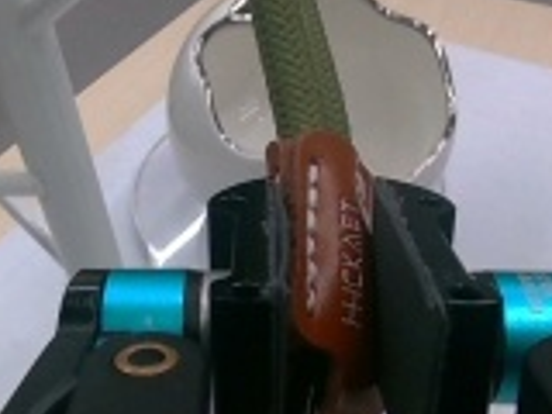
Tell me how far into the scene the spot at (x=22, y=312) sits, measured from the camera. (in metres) 0.363 metres
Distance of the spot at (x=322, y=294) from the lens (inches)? 3.7 inches
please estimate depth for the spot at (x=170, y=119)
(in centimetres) 33.1 centimetres
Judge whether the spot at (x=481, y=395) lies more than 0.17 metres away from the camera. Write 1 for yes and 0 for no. 0
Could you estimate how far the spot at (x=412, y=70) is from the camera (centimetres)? 37.7 centimetres
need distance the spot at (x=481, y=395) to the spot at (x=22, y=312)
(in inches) 12.6 inches
